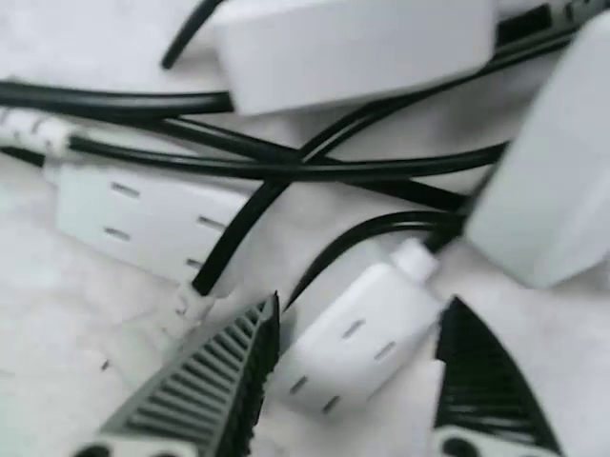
Camera distance of the small white outlet socket at pixel (348, 347)?
A) 0.06 m
B) 0.12 m
-> B
Camera distance of the spot at pixel (265, 440)?
A) 0.08 m
B) 0.15 m
-> B
Camera distance of the spot at pixel (27, 111)?
A) 0.03 m
B) 0.22 m
C) 0.06 m
D) 0.11 m
-> D
Camera distance of the spot at pixel (548, 362)?
A) 0.13 m
B) 0.08 m
-> A
Camera distance of the spot at pixel (240, 282)?
A) 0.60 m
B) 0.28 m
C) 0.13 m
-> C
